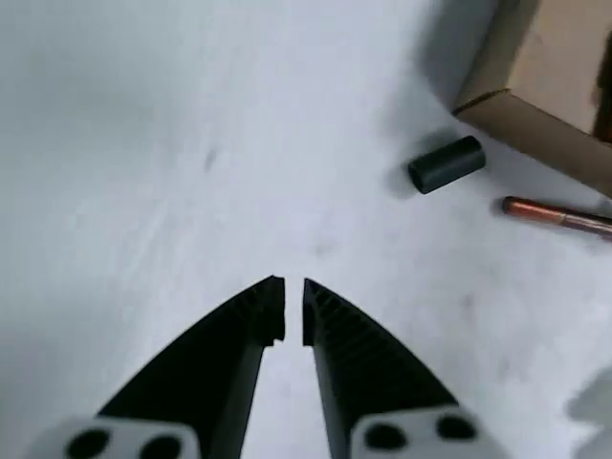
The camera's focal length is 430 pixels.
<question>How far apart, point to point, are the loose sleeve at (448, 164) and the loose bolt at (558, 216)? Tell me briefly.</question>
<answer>Roughly 6.5 cm.</answer>
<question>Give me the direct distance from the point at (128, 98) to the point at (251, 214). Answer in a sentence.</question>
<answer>I'd say 8.6 cm.</answer>
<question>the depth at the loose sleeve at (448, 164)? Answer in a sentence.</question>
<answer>It's about 21.3 cm away.</answer>
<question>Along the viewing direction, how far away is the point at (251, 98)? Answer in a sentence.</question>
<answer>Its depth is about 22.5 cm.</answer>
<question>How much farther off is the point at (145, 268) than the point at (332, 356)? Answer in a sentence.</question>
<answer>The point at (145, 268) is farther by 11.9 cm.</answer>
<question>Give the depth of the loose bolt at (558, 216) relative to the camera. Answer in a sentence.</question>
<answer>The camera is 22.2 cm from the loose bolt at (558, 216).</answer>
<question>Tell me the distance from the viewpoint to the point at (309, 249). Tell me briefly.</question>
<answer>About 22.6 cm from the camera.</answer>
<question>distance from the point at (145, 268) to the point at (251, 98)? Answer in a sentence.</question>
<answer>That's roughly 10.3 cm.</answer>
